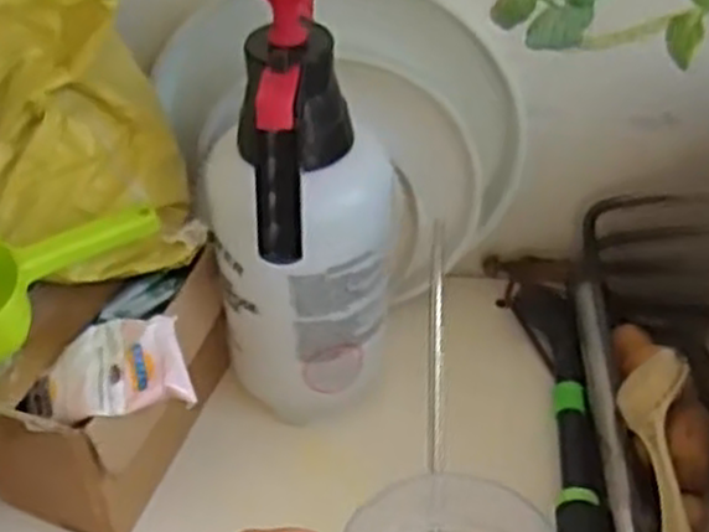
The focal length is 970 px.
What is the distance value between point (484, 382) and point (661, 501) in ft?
0.593

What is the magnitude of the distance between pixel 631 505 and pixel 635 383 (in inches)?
3.29

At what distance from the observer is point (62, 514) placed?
2.102 feet

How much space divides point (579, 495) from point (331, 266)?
0.750 feet

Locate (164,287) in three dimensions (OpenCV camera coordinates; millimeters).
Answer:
(-133, 15, 669)

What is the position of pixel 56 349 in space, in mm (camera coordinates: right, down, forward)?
(-198, 55, 628)

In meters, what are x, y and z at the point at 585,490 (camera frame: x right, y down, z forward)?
(0.155, 0.153, 0.658)

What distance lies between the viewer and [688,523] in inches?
25.30

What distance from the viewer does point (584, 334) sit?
761 mm

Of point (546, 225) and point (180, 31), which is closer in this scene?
point (180, 31)

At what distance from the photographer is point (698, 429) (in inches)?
26.12

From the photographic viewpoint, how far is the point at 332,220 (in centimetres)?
63.3

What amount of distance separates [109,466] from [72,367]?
0.068m

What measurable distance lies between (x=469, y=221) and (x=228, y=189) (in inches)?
8.52

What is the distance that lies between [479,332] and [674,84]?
23.3cm

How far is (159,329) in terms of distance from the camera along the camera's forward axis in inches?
23.96

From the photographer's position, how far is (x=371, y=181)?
2.089 ft

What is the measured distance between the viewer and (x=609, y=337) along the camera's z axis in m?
0.788

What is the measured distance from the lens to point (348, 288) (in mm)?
662
